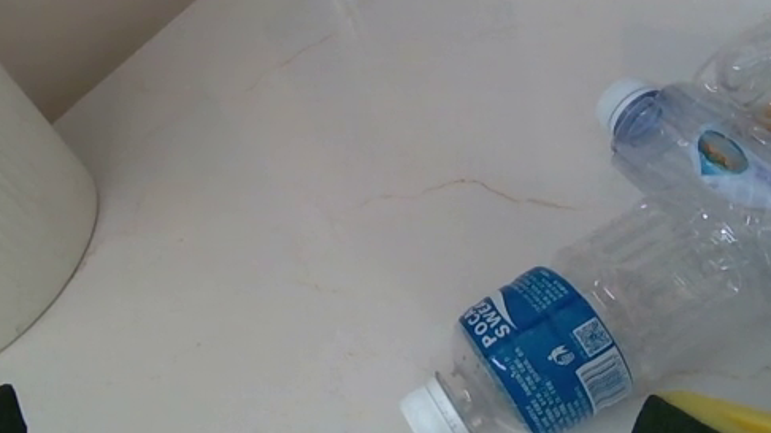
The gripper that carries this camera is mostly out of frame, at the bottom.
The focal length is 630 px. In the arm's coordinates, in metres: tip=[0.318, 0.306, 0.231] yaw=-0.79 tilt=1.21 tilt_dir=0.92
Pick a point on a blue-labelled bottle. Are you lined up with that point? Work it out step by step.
Blue-labelled bottle: at (551, 351)
Where the gripper would land if lowered straight down: below the image
Gap right in the image ≈ 0.039 m
Gap up in the image ≈ 0.079 m
Image right, in the arm's axes = (cos(yaw), sin(yaw)) = (cos(-0.79), sin(-0.79)) = (0.704, -0.710)
Image up, in the arm's axes = (-sin(yaw), cos(yaw)) = (0.710, 0.704)
Move = gap right · image right + gap up · image up = 0.039 · (0.704, -0.710) + 0.079 · (0.710, 0.704) = (0.084, 0.028) m
Target = tip + move = (0.318, 0.306) + (0.084, 0.028) = (0.402, 0.334) m
Length of the move = √(0.084² + 0.028²) = 0.089 m
Lined up (within 0.02 m)? 0.089 ≥ 0.02, so no
